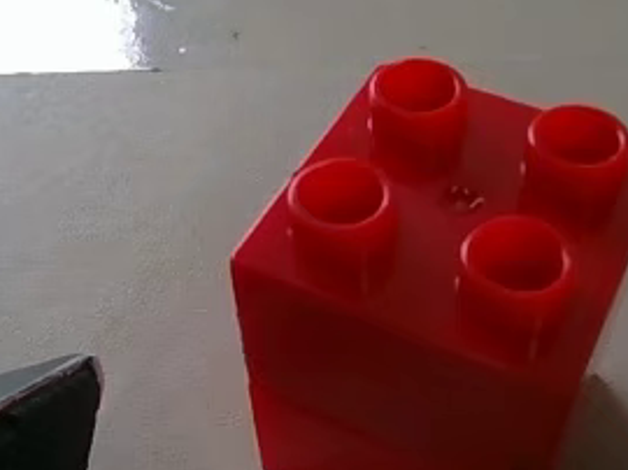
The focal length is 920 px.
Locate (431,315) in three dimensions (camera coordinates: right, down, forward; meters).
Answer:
(0.010, 0.007, 0.079)

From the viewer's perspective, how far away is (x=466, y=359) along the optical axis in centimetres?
7.7

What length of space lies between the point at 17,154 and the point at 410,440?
8.9 cm

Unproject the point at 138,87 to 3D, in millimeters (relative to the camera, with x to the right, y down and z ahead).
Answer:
(-30, -25, 159)

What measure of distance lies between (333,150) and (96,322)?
0.048 m

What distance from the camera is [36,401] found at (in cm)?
8.3

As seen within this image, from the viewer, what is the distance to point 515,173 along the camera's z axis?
90 mm

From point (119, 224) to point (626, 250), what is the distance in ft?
0.256

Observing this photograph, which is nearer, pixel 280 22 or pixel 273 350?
pixel 273 350

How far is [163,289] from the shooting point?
12.7 cm

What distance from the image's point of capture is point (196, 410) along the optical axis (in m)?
0.114

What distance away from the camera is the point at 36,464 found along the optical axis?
0.265 ft

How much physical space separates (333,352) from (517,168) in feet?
0.084

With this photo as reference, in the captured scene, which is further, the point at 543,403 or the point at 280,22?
the point at 280,22

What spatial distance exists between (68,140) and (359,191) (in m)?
0.079

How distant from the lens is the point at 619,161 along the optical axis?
84mm

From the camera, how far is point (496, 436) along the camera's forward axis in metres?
0.086

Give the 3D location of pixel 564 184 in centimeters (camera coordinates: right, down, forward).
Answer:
(2.3, -0.5, 8.4)

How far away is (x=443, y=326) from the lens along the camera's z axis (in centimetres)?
7.8
